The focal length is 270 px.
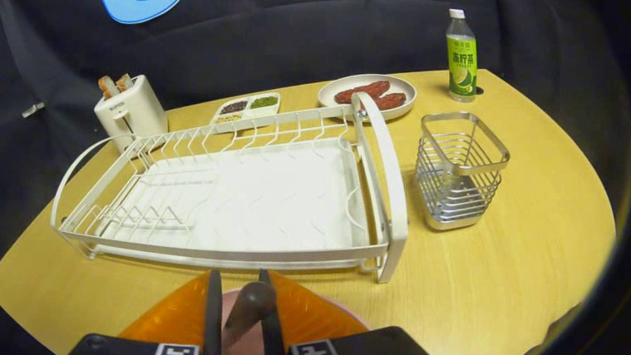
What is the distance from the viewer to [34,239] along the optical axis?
311 mm

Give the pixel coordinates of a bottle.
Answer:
[460,57]

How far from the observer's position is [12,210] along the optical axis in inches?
18.37

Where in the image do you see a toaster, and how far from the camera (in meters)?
(130, 110), 0.434 meters

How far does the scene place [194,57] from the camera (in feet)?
2.026

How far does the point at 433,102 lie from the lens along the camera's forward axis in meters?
0.497

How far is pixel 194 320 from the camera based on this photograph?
84mm

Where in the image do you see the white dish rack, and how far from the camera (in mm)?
(232,194), 358 mm

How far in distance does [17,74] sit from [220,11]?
2.576 feet

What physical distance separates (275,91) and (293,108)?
5.58 inches

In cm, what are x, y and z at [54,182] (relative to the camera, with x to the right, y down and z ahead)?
(-93.3, 3.9, 65.2)

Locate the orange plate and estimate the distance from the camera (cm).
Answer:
[319, 319], 9.4 cm

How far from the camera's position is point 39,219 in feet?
1.220

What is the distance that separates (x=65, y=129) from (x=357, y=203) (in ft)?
3.316

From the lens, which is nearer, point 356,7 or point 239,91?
point 356,7

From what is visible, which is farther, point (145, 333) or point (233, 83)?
point (233, 83)

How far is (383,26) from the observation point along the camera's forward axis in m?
0.616

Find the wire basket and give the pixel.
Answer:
[458, 170]

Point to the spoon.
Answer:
[244, 315]

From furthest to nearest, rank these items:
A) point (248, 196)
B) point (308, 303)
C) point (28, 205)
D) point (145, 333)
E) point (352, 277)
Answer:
point (28, 205) → point (248, 196) → point (352, 277) → point (308, 303) → point (145, 333)

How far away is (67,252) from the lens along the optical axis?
0.935 ft

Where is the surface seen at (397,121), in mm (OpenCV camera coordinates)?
(151, -108, 462)

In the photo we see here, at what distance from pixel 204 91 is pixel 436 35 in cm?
72.0
